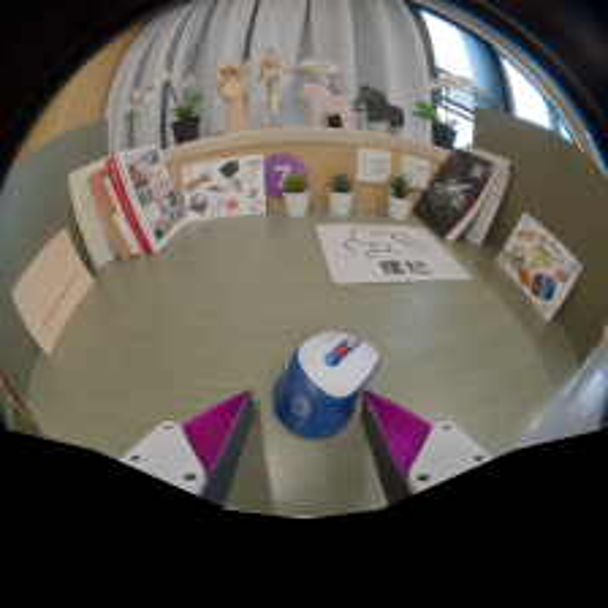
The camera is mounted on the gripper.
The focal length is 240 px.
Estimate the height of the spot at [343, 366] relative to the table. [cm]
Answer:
4 centimeters
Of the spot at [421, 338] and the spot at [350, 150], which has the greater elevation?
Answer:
The spot at [350, 150]
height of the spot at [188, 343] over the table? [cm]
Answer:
0 centimeters
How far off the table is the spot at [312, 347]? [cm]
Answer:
4 centimeters
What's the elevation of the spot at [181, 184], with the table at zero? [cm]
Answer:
10 centimeters
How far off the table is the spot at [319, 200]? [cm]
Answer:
2 centimeters
